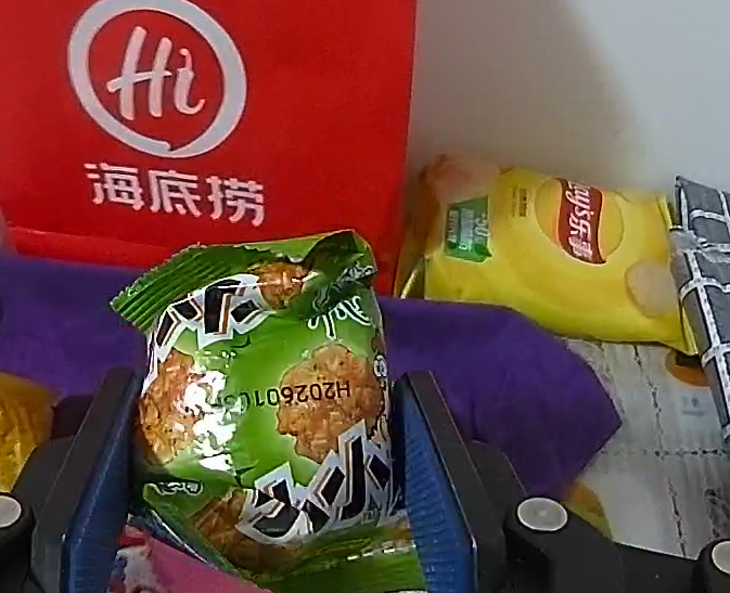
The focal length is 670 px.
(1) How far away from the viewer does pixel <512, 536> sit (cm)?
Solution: about 8.2cm
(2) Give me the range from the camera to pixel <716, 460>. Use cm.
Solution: about 33.2cm
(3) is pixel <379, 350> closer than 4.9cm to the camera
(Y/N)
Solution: N
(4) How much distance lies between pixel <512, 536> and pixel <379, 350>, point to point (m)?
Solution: about 0.042m
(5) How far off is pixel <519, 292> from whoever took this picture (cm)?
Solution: about 36.1cm
